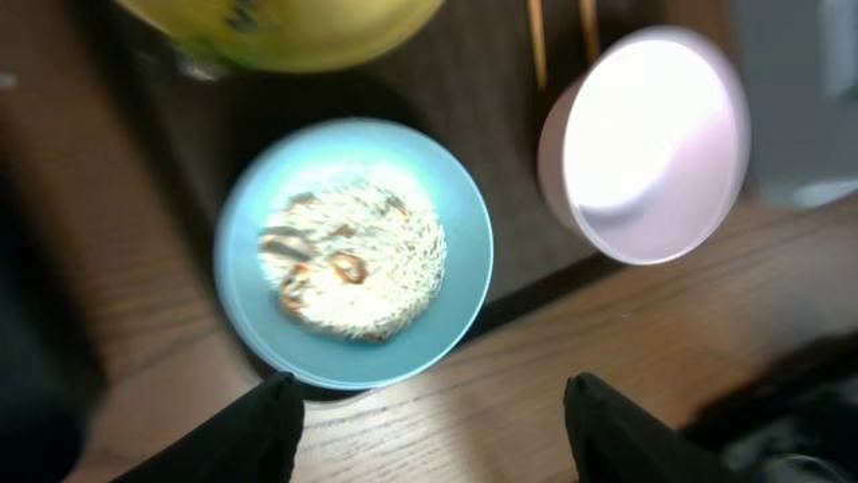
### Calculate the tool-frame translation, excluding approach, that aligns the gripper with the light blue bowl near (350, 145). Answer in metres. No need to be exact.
0.04 metres to the left and 0.02 metres up

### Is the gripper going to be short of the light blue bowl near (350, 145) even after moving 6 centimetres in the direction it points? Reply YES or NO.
YES

